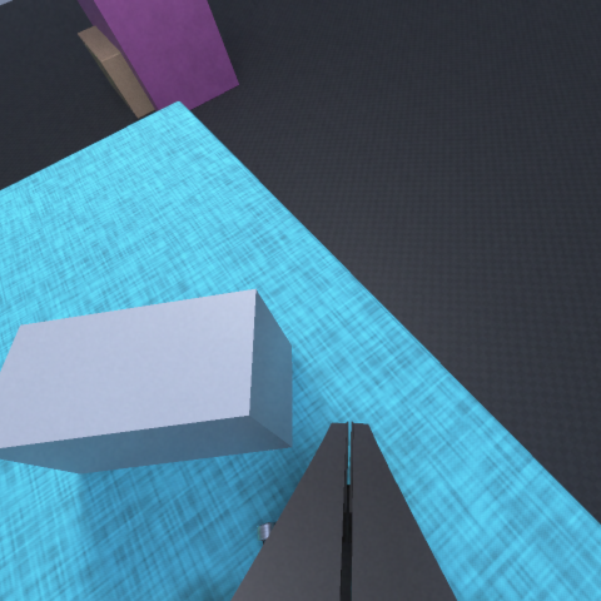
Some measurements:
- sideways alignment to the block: left: 6.9 cm
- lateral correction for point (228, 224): left: 7.7 cm
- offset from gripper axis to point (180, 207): left: 11.3 cm, up: 5.0 cm
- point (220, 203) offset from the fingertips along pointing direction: 15.0 cm
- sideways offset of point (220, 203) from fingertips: left: 8.6 cm
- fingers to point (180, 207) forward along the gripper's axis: 15.2 cm
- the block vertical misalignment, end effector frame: up: 1.5 cm
